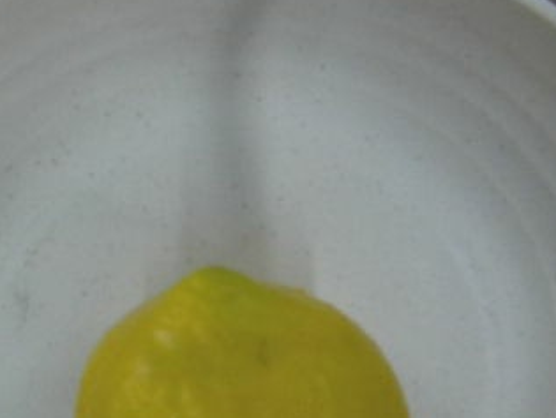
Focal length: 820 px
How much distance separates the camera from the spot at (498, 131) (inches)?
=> Around 6.9 in
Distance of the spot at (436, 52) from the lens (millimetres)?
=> Around 166 mm
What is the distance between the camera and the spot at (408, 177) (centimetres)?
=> Around 17.8 cm
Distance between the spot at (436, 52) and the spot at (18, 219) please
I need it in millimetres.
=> Around 92 mm
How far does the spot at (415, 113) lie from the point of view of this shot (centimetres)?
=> Around 17.3 cm
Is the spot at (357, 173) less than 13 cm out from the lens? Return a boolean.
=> False
